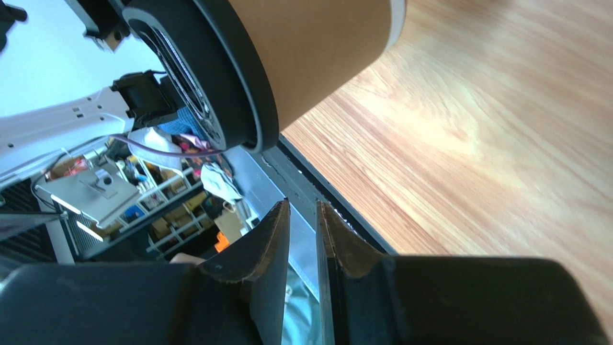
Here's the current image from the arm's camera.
What is the distance between the spot at (119, 230) and the spot at (493, 206), measured point to point?
A. 12253 mm
B. 7742 mm
C. 4891 mm
D. 19394 mm
C.

If I'm looking through this camera, how far away is the spot at (493, 206)?
A. 82 mm
B. 173 mm
B.

How far is the spot at (298, 233) located from the spot at (174, 188)?
A. 3961 mm
B. 7791 mm
A.

